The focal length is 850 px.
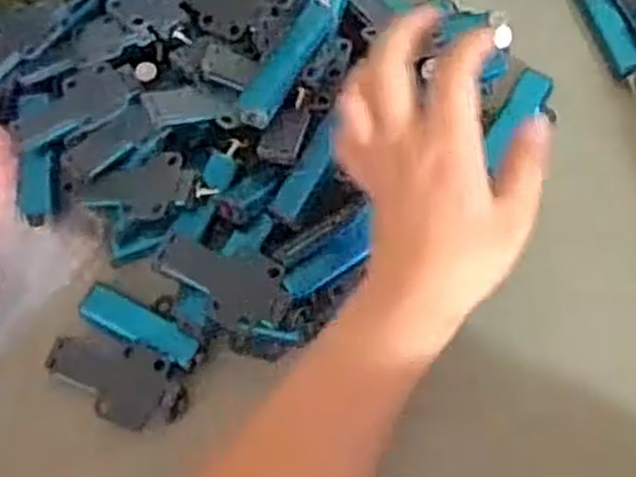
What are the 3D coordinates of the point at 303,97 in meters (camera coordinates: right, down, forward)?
(-0.007, -0.080, 0.484)

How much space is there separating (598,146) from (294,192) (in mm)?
189

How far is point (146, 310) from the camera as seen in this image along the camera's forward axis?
49.2cm

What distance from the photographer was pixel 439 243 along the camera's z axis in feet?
1.286

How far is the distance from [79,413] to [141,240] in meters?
0.101

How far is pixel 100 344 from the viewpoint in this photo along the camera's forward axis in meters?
0.487

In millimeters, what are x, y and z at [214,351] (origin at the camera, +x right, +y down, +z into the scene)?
(-57, 63, 484)

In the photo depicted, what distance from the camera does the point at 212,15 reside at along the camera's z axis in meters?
0.527

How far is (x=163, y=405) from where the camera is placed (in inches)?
18.35

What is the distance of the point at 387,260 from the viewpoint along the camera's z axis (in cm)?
40.5

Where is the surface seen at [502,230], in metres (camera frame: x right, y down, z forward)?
(0.087, -0.004, 0.389)

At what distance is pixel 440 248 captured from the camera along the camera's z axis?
39.2cm

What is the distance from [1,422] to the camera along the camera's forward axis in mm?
480

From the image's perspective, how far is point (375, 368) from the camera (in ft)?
1.303
